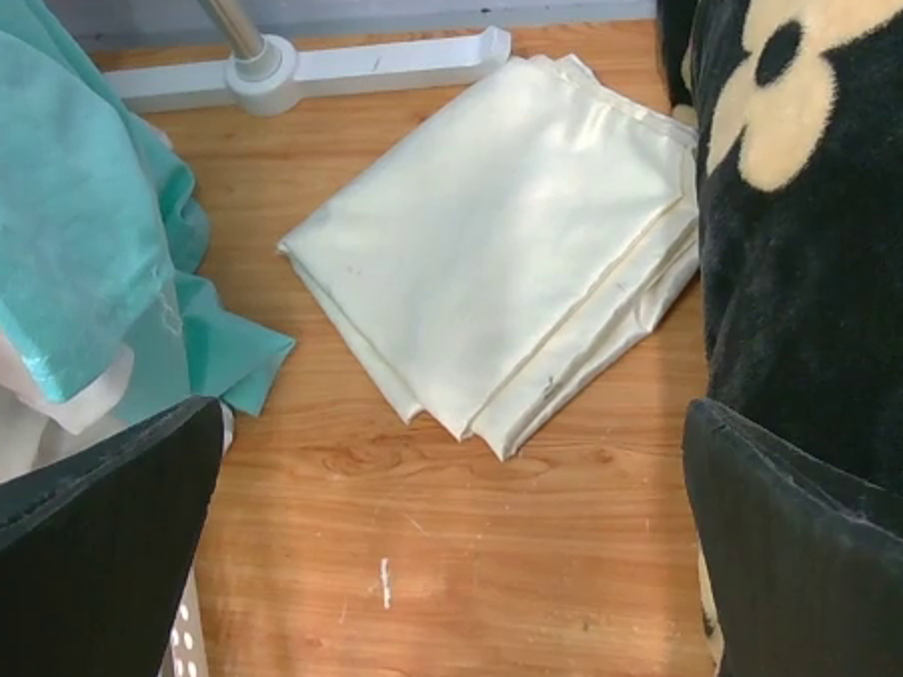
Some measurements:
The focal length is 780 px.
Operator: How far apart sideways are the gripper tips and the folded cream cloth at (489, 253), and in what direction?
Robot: It comes to 1.1 cm to the right.
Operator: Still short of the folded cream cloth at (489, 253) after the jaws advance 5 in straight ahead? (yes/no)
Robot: yes
